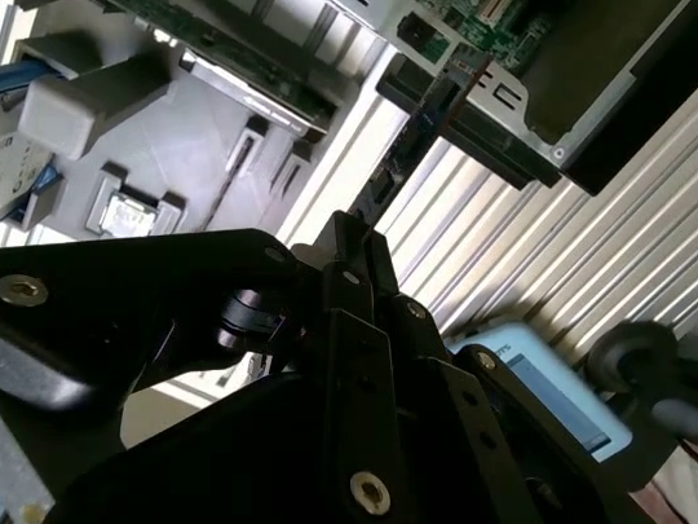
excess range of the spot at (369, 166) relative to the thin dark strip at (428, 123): 0.242 metres
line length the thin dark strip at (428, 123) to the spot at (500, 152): 0.105 metres
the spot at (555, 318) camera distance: 0.460 metres
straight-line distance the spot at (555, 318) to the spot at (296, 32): 0.322 metres
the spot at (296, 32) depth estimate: 0.339 metres
